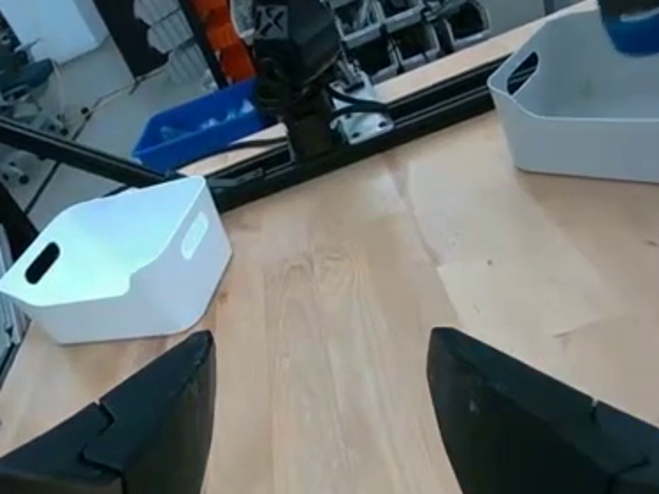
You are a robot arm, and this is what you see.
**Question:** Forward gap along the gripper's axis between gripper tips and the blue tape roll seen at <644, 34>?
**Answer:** Around 261 mm forward.

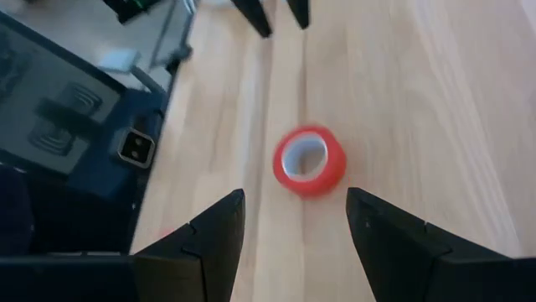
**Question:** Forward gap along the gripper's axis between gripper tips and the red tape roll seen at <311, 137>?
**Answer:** Around 136 mm forward.

